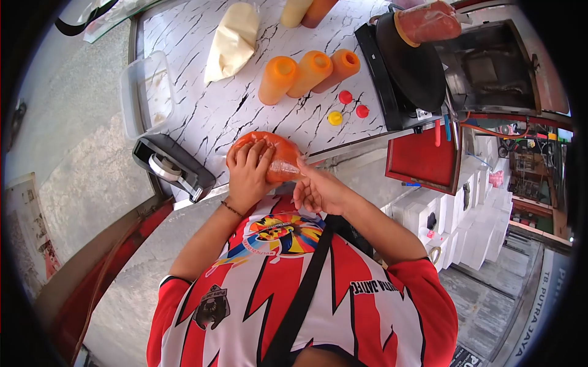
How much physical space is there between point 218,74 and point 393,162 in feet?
4.890

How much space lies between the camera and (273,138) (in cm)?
41.6

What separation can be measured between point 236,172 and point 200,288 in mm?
254

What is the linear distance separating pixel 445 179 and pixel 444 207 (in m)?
1.463

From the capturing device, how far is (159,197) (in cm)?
39.0

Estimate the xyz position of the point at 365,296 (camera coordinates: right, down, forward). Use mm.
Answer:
(95, 144, 199)

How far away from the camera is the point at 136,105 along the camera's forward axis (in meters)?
0.339

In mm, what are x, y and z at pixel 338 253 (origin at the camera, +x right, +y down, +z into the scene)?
(80, 117, 303)

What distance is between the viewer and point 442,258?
1.834 m

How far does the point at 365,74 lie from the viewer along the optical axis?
490 mm

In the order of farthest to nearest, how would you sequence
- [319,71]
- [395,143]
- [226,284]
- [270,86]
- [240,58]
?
[395,143] → [240,58] → [270,86] → [319,71] → [226,284]

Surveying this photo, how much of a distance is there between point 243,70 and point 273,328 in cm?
51.9

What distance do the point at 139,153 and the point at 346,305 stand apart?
45.4 centimetres

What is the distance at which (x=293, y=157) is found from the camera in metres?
0.393

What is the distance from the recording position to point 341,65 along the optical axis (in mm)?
295

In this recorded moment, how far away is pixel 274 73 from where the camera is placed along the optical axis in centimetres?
26.2

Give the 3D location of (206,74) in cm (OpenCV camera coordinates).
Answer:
(-20.9, -27.4, 36.6)

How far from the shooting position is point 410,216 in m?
1.875

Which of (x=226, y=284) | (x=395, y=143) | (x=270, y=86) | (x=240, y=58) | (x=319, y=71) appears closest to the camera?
(x=226, y=284)

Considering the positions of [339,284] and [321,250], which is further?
[321,250]

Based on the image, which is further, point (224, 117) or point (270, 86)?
point (224, 117)

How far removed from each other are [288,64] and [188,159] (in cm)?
31.0

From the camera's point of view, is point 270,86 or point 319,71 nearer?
point 319,71
